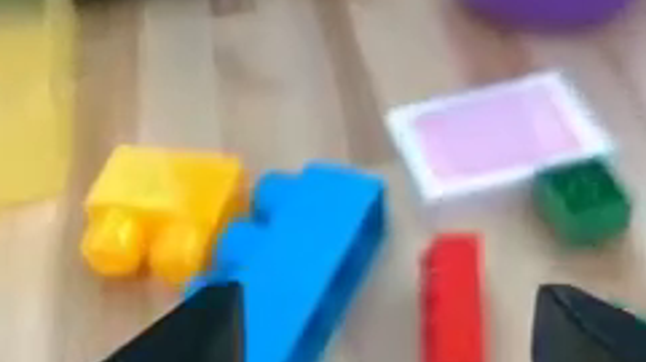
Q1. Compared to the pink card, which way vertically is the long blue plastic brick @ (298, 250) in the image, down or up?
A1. Down.

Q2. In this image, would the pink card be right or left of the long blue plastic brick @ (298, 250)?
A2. Right.

